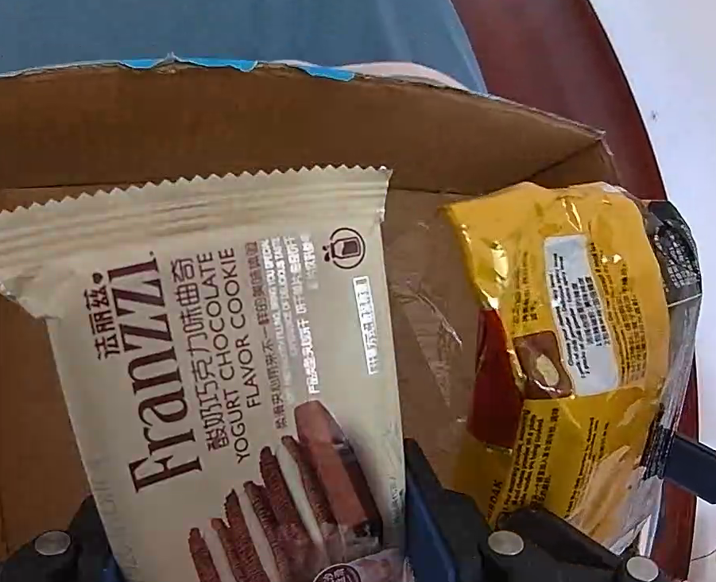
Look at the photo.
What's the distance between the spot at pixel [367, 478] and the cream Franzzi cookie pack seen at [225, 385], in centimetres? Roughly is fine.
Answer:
Roughly 4cm.
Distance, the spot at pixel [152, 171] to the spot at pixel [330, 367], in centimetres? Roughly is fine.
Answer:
Roughly 19cm.
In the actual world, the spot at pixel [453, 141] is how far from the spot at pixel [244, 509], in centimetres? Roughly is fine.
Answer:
Roughly 22cm.
